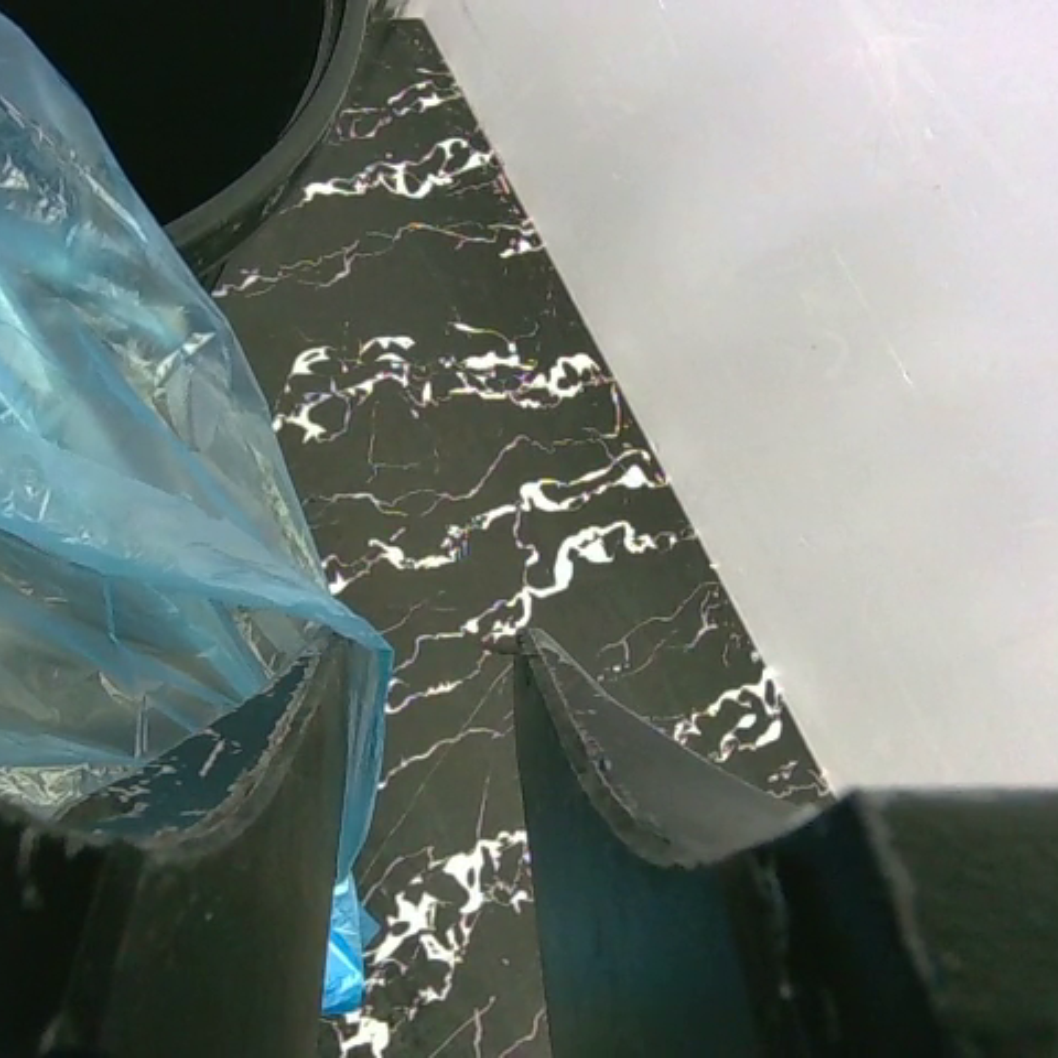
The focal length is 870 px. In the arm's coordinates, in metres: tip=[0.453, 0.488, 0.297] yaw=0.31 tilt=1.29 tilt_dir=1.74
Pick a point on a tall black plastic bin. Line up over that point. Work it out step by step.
Tall black plastic bin: pixel (256, 56)
Where the gripper would land: (185, 797)
Error right in the image: about -0.035 m, after correcting for the viewing angle (in raw pixels, the point is right of the landing spot)
Error up in the image: about 0.170 m
Image right, in the arm's axes = (cos(yaw), sin(yaw)) = (cos(0.31), sin(0.31)) = (0.952, 0.305)
Image up, in the arm's axes = (-sin(yaw), cos(yaw)) = (-0.305, 0.952)
Move = error right * image right + error up * image up = -0.035 * (0.952, 0.305) + 0.170 * (-0.305, 0.952) = (-0.085, 0.151) m
New position = tip + move = (0.453, 0.488) + (-0.085, 0.151) = (0.368, 0.639) m
Distance to move = sqrt((-0.085)^2 + 0.151^2) = 0.173 m
Lined up already (within 0.02 m)? 0.173 >= 0.02, so no
